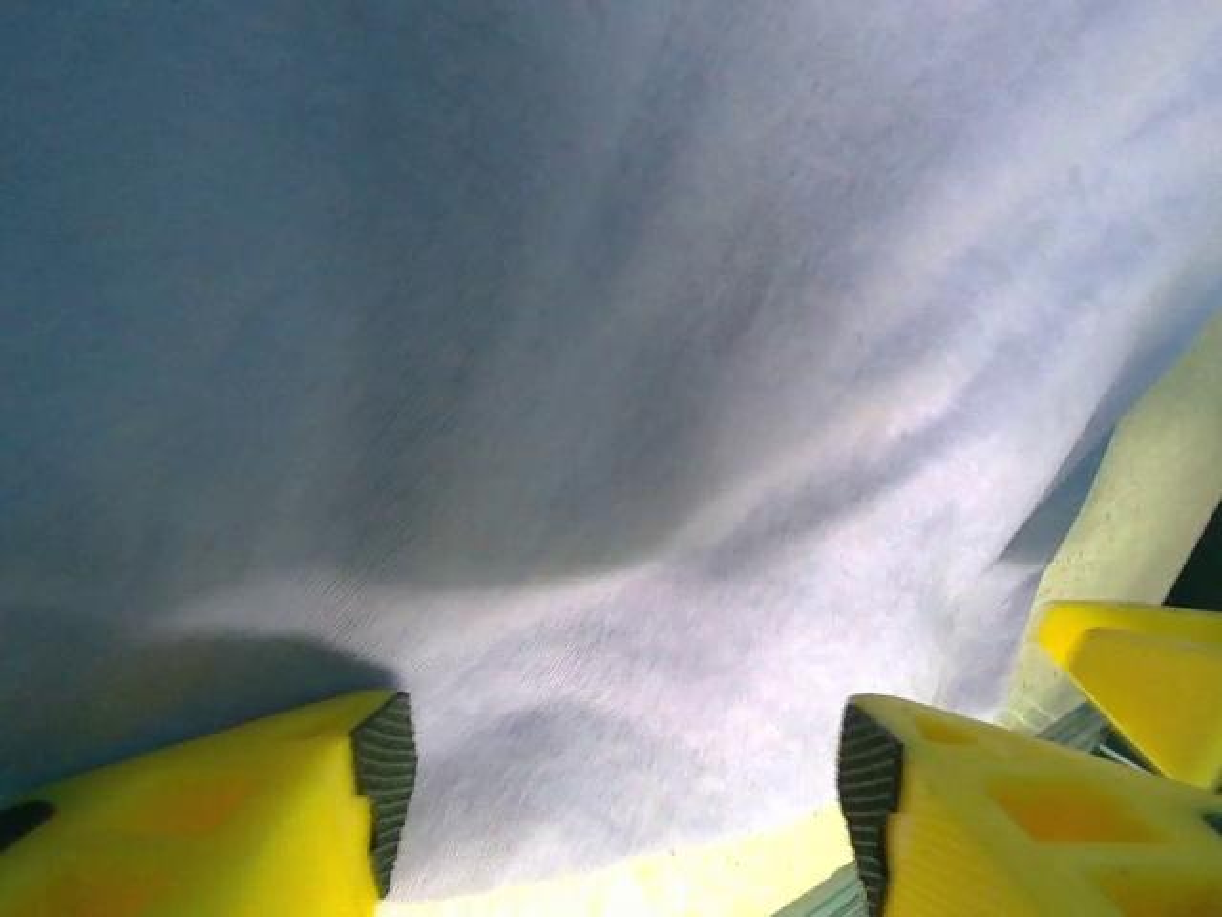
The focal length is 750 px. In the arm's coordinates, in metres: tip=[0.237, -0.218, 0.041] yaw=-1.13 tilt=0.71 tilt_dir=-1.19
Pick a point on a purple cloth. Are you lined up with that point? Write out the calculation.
Purple cloth: pixel (611, 478)
Going straight down, the gripper lands at: (509, 624)
Offset right in the image ≈ 0.019 m
Offset up in the image ≈ 0.019 m
Image right, in the arm's axes = (cos(yaw), sin(yaw)) = (cos(-1.13), sin(-1.13)) = (0.427, -0.904)
Image up, in the arm's axes = (-sin(yaw), cos(yaw)) = (0.904, 0.427)
Move = offset right × image right + offset up × image up = 0.019 × (0.427, -0.904) + 0.019 × (0.904, 0.427) = (0.025, -0.009) m
Target = tip + move = (0.237, -0.218) + (0.025, -0.009) = (0.262, -0.227) m
Length of the move = √(0.025² + (-0.009)²) = 0.027 m
Lined up (within 0.02 m)? 0.027 ≥ 0.02, so no
